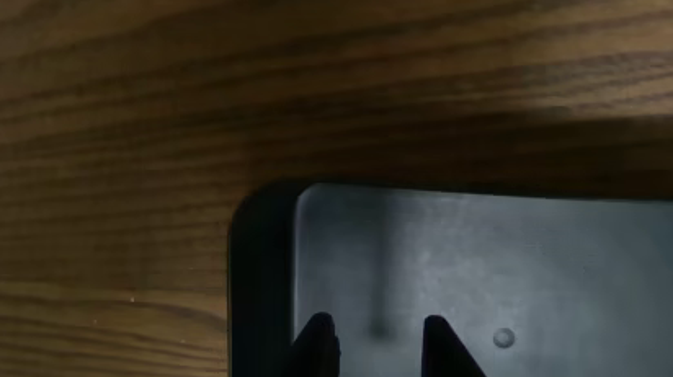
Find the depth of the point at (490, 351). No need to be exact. ~20 cm
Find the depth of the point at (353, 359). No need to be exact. ~21 cm
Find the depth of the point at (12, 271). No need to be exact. ~23 cm
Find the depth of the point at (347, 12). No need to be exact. ~19 cm
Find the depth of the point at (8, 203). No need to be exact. ~23 cm
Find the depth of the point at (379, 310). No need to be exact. ~21 cm
